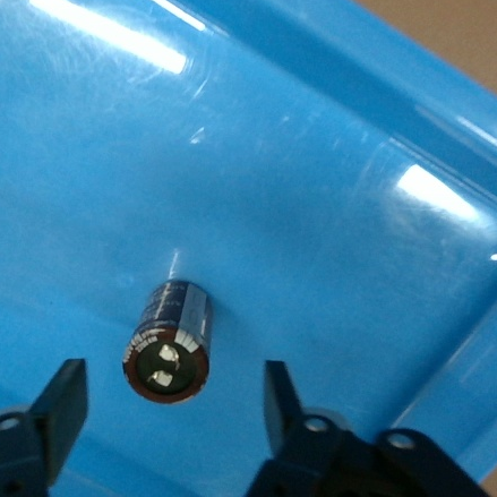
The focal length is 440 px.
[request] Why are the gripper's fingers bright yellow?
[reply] The gripper's fingers are not yellow; they are black.
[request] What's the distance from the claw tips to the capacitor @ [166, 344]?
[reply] About 0.03 metres
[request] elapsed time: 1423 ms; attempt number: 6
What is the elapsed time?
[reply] The elapsed time is 1423 ms.
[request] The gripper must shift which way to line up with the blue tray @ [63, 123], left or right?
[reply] Left
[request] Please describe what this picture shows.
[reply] A dark cylindrical component with two metal terminals lies in a glossy blue tray, with black gripper fingers visible along the lower edge.
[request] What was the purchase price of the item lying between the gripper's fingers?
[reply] The photo cannot show that.
